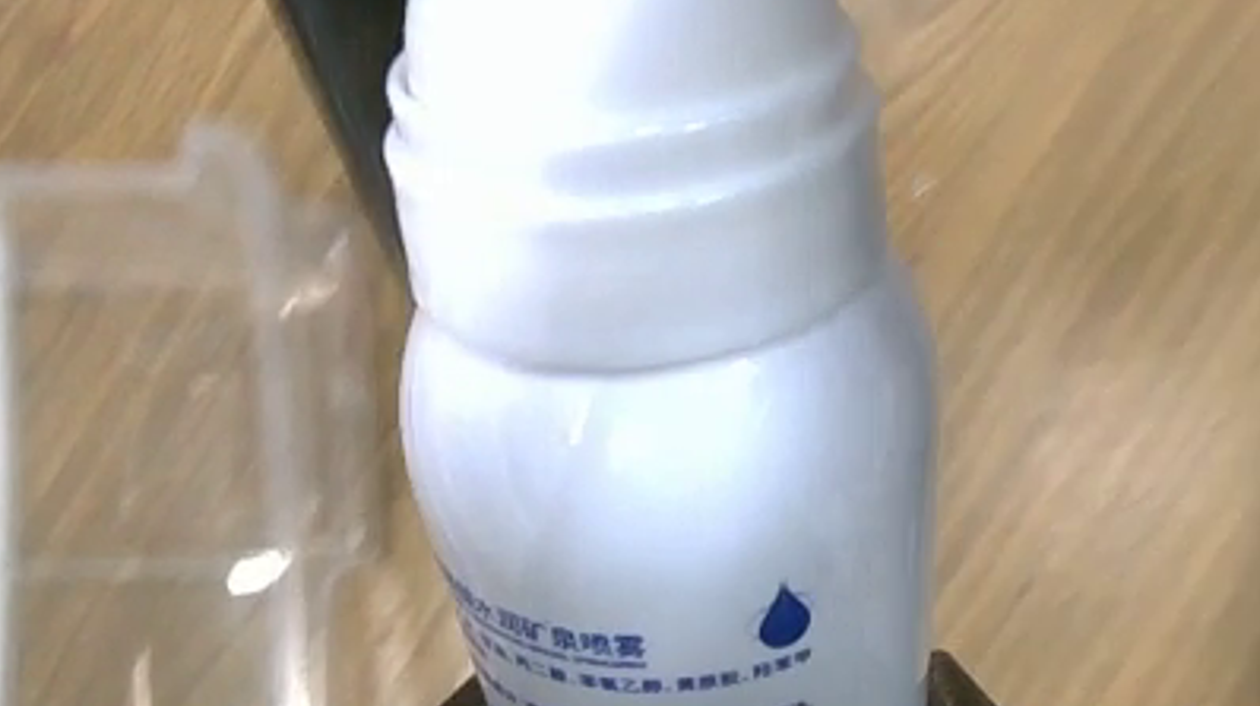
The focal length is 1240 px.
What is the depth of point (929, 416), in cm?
9.4
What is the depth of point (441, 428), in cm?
8.4
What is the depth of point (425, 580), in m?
0.270
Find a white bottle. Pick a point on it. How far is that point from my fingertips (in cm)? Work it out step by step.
Where the fingertips would meet: at (739, 672), depth ≈ 14.9 cm
White bottle: at (669, 413), depth ≈ 7.9 cm
Forward = object depth − fingertip depth = 7.9 − 14.9 = -7.0 cm
Right of the fingertips ≈ -0.1 cm
Down from the fingertips ≈ -2.5 cm
Total distance = √(forward² + right² + down²) = √((-7.0)² + (-0.1)² + (-2.5)²) = 7.4 cm
